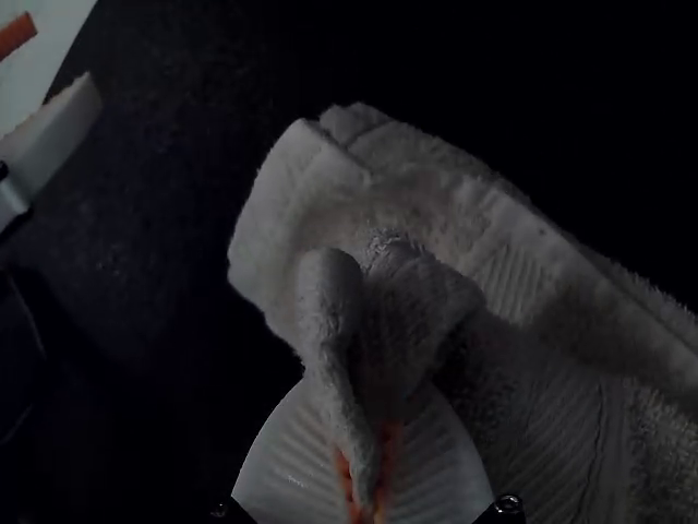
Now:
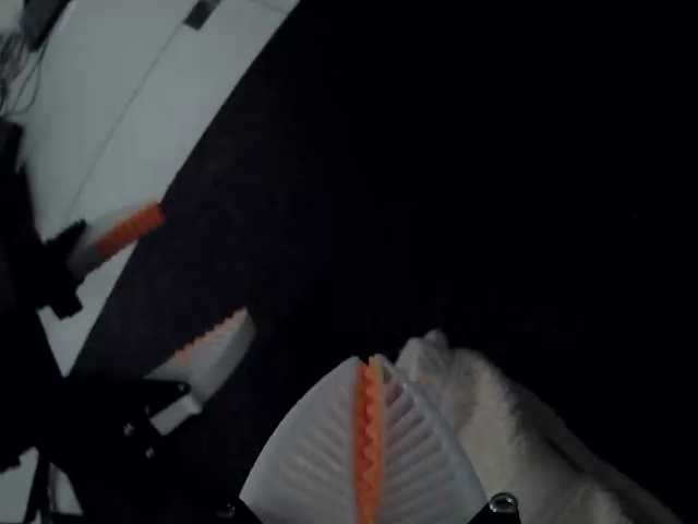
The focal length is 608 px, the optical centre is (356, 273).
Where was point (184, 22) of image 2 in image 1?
out of view
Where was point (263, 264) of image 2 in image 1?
[156, 81]
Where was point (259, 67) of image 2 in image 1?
out of view
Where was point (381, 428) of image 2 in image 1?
moved
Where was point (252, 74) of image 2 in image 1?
out of view
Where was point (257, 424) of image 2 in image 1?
[147, 265]
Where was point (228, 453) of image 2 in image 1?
[119, 310]
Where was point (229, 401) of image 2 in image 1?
[119, 245]
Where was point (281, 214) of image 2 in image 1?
[177, 25]
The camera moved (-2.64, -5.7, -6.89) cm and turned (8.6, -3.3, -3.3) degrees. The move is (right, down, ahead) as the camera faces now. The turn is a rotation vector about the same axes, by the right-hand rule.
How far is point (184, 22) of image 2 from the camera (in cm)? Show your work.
Match in image 1: out of view, so can't triangulate
Depth by eye ≈ 57.3 cm
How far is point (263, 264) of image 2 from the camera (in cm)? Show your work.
Match in image 1: (156, 81)
Lens distortion: too large to triangulate
Depth by eye ≈ 37.8 cm
